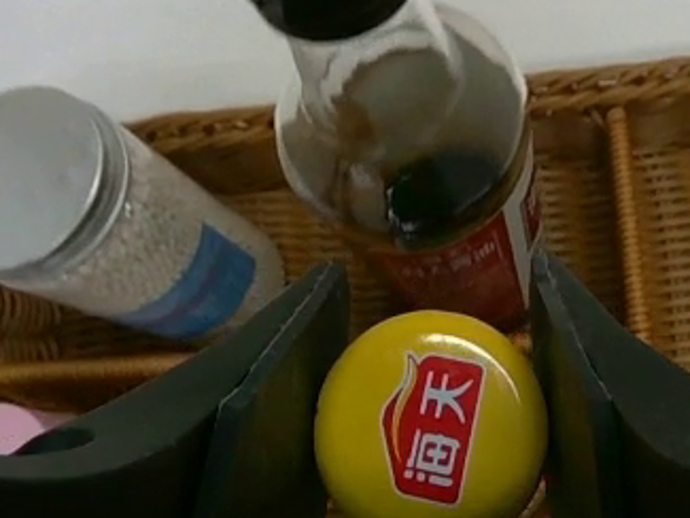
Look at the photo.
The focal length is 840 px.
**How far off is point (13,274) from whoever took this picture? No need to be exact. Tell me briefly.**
Its depth is about 25 centimetres.

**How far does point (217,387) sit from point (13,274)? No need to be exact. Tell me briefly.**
About 18 centimetres.

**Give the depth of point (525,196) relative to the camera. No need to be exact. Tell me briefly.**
Depth: 22 centimetres.

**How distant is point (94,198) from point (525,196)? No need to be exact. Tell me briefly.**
Close to 12 centimetres.

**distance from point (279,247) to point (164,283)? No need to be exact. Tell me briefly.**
10 centimetres

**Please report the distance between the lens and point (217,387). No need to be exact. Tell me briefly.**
9 centimetres from the camera.

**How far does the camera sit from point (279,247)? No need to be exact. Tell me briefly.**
About 39 centimetres.

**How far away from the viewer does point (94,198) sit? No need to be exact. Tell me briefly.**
25 centimetres or so.

